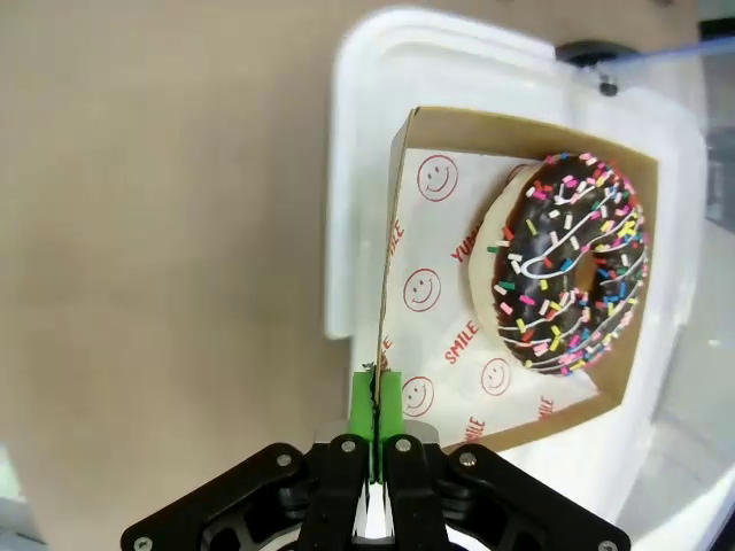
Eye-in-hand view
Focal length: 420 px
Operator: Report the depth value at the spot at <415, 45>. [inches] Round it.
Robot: 8 inches
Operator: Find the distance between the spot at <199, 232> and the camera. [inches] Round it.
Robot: 8 inches
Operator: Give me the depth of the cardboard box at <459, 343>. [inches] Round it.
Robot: 7 inches
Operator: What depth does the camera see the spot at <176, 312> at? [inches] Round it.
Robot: 9 inches
